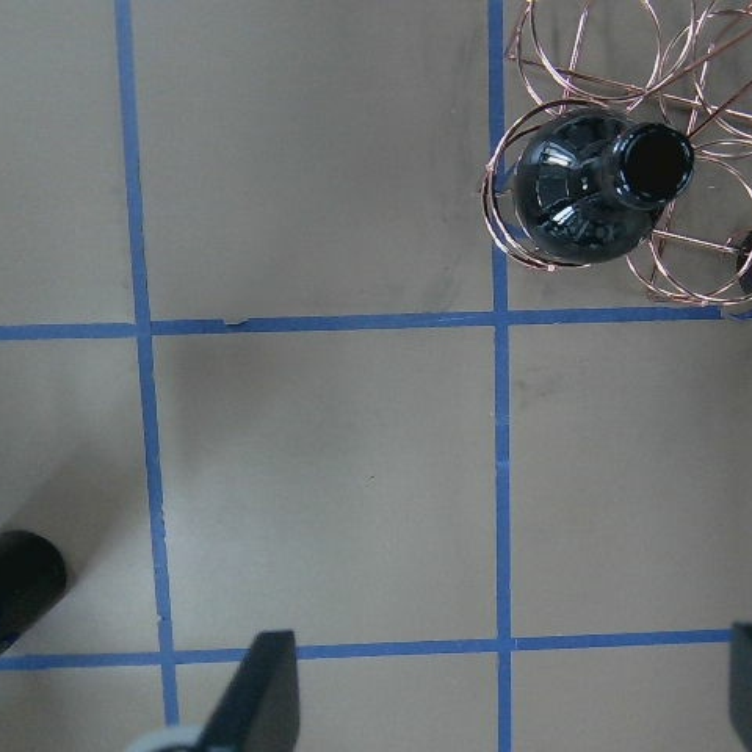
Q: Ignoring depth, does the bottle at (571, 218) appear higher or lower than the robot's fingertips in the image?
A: higher
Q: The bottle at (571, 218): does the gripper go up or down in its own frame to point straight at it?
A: up
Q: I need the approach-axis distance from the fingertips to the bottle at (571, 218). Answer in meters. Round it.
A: ~0.18 m
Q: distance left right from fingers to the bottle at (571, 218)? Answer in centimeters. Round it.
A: right 4 cm
